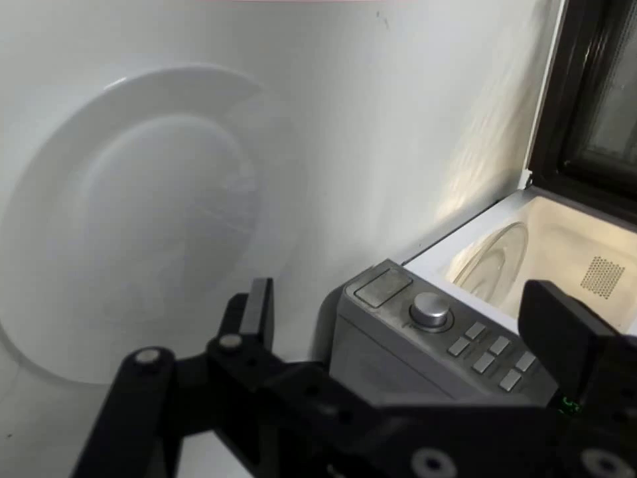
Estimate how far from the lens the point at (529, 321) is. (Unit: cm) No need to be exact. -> about 16 centimetres
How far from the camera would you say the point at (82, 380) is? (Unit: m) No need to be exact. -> about 0.27 metres
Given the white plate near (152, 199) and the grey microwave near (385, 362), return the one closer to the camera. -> the white plate
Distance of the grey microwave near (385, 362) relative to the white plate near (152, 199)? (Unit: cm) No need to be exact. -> about 26 centimetres
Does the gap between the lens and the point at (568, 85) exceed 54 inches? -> no
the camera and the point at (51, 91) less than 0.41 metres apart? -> yes
